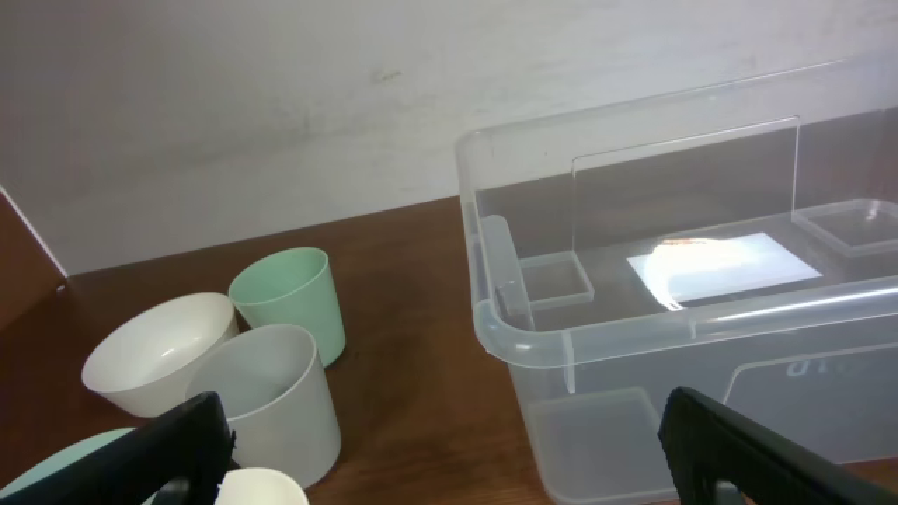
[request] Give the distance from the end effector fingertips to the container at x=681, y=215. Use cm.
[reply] 39.4 centimetres
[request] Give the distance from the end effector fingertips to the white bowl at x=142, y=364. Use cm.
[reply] 41.1 centimetres
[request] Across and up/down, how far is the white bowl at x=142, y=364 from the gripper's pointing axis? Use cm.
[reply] 27.2 centimetres to the left, 19.0 centimetres down
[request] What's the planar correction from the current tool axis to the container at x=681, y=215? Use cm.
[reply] 21.3 centimetres to the right, 8.1 centimetres down
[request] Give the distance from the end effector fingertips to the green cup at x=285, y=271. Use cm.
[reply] 31.2 centimetres
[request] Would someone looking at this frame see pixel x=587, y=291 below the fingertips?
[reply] no
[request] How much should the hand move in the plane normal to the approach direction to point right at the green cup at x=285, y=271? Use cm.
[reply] 13.7 centimetres to the left, 10.6 centimetres down
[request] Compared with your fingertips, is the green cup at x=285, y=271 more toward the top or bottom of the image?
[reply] top
